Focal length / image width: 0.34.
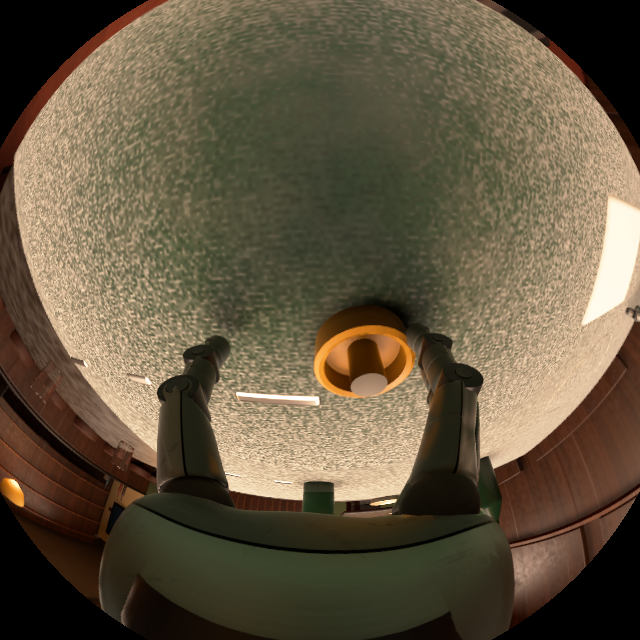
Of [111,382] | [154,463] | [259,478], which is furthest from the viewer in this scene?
[154,463]

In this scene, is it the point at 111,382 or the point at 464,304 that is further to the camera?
the point at 111,382

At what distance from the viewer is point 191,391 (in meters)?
0.07

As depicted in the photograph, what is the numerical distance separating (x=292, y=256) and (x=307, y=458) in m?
0.30

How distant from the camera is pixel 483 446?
1.042 ft

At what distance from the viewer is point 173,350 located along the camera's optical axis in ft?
0.54

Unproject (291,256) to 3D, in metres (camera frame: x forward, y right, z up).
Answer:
(0.118, -0.016, 0.035)

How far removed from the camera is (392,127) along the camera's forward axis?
0.07 metres

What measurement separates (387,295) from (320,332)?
49 mm

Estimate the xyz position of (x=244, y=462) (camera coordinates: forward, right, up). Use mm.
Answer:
(319, -136, -256)

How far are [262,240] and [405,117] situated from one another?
104mm

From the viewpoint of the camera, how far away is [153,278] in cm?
12.4

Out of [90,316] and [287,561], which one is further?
[90,316]

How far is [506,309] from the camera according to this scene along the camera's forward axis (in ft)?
0.43

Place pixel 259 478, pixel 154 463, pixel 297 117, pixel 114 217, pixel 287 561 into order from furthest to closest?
pixel 154 463 > pixel 259 478 > pixel 114 217 > pixel 297 117 > pixel 287 561

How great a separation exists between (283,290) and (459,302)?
120mm

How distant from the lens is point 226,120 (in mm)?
72

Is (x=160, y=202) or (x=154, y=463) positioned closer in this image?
(x=160, y=202)

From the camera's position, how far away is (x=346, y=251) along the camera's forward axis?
0.380ft

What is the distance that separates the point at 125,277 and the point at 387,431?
308 millimetres

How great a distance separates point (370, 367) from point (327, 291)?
0.05m

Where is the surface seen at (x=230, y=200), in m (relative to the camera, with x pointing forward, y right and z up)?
(0.099, -0.048, 0.064)

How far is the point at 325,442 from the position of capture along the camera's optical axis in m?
0.25
